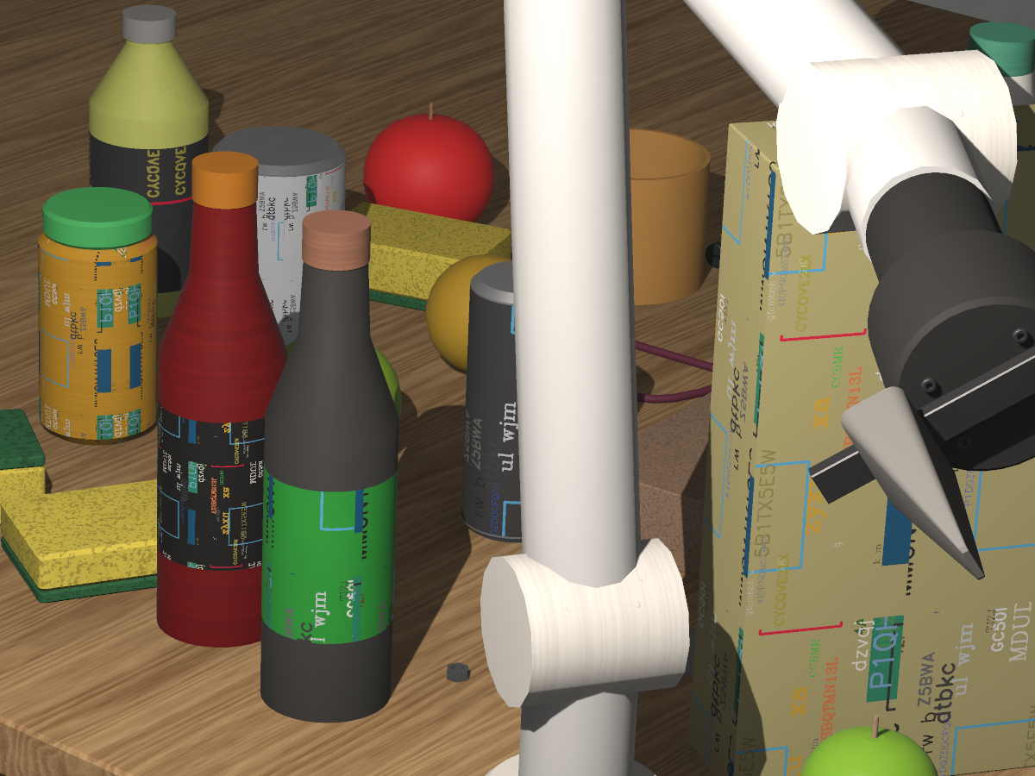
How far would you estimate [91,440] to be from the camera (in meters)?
2.025

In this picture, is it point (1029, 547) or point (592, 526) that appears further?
point (1029, 547)

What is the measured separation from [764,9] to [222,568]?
18.99 inches

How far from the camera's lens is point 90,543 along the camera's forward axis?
1.862 m

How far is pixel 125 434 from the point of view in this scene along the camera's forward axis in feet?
6.653

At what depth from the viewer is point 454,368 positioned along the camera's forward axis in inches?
84.55

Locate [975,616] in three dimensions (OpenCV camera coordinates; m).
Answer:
(0.201, 0.101, 1.705)

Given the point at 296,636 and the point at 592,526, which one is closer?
the point at 592,526

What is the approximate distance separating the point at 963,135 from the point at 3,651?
0.604 meters

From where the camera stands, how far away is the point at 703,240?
226.5cm

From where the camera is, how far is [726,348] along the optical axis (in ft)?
5.464

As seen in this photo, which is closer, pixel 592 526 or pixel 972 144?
pixel 972 144

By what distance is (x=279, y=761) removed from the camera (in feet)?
5.651

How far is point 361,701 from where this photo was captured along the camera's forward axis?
176.0 cm

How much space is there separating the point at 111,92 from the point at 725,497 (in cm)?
61.1

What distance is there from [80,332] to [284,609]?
31.2cm

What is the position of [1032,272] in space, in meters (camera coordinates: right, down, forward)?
(0.171, -0.038, 1.287)

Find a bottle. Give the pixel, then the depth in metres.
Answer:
(152, 136), 2.155 metres
